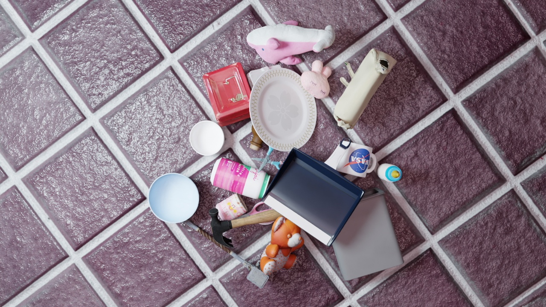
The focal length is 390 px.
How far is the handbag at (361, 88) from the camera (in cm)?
111.8
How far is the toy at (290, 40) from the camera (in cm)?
114.2
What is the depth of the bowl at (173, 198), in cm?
118.2
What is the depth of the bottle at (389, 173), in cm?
113.2
